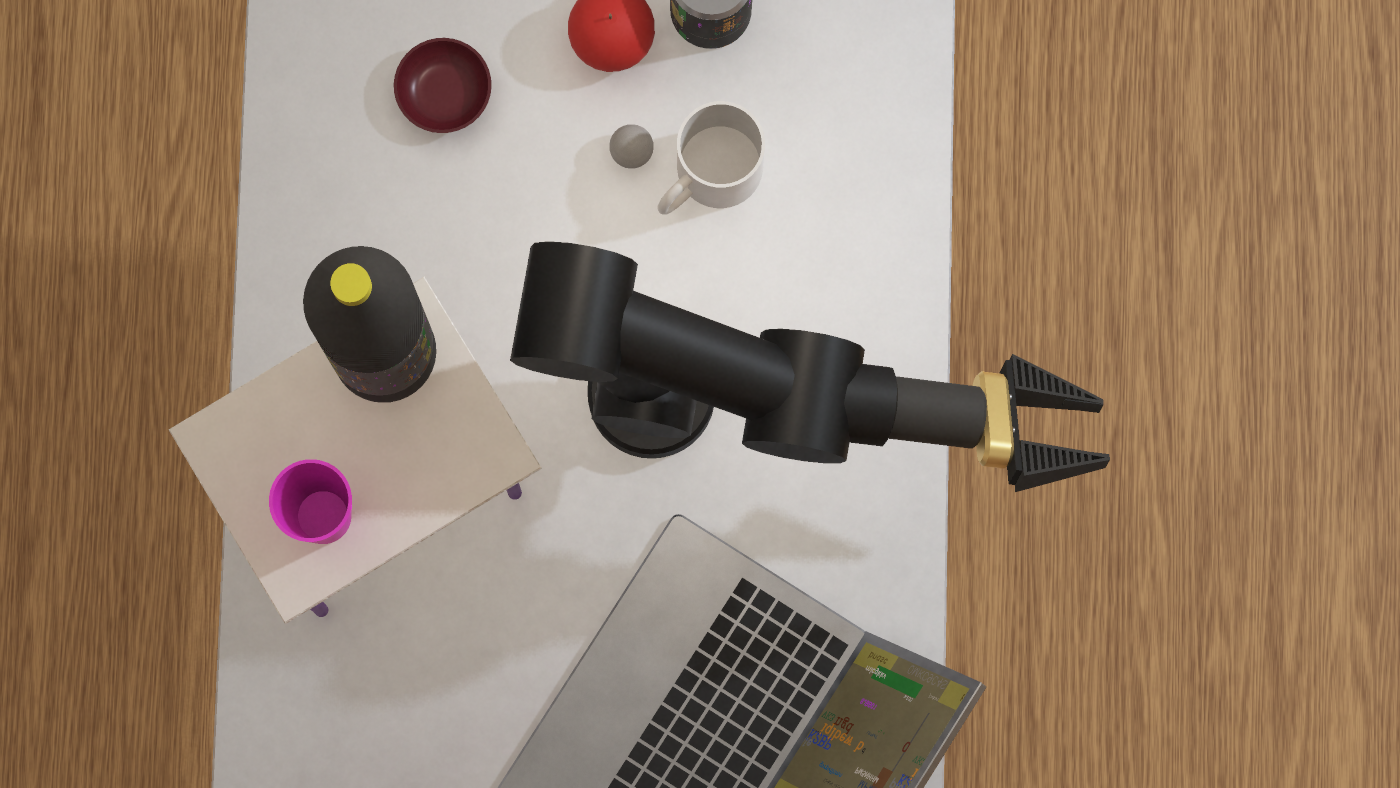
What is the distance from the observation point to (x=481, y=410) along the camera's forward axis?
3049mm

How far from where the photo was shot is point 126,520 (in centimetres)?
415.2

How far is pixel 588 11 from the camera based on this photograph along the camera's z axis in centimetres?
322.9

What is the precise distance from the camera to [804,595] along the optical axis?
10.515 feet

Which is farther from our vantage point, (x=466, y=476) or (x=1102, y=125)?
(x=1102, y=125)

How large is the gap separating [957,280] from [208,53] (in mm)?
912

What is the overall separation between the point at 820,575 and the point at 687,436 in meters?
0.197

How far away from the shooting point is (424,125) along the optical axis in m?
3.261

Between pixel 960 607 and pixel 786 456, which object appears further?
pixel 960 607

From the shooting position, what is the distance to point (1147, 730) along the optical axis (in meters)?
4.119

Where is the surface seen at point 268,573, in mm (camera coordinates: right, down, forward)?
(-360, 150, 3027)

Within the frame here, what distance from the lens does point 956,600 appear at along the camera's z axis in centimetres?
414.1

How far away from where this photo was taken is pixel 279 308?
10.680 ft

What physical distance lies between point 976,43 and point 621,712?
1.319 m

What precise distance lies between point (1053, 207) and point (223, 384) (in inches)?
38.62

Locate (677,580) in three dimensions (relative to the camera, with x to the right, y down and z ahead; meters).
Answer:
(-0.020, 0.165, 3.207)

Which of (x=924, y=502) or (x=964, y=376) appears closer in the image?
(x=924, y=502)

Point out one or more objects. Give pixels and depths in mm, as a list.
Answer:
- mug (717, 157): 3274 mm
- bottle (370, 323): 2790 mm
